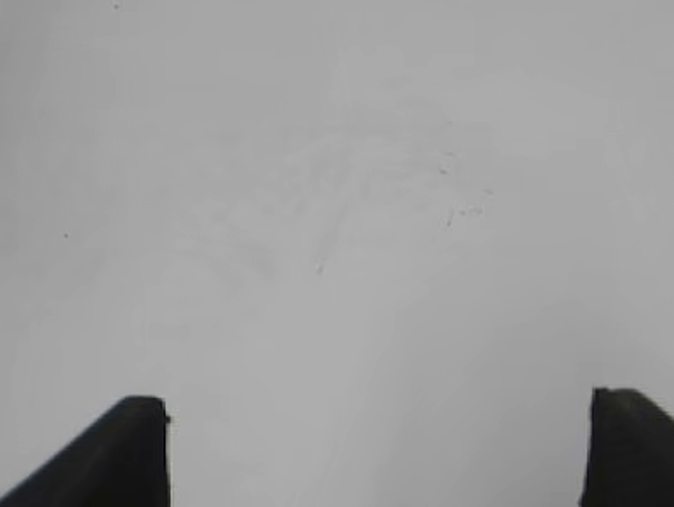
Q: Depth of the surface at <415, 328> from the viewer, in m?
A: 0.397
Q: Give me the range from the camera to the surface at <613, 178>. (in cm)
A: 44.9
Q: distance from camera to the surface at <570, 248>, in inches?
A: 16.6
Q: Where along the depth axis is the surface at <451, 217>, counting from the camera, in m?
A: 0.440
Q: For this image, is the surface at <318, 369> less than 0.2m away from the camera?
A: No.
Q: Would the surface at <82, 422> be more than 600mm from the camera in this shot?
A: No.
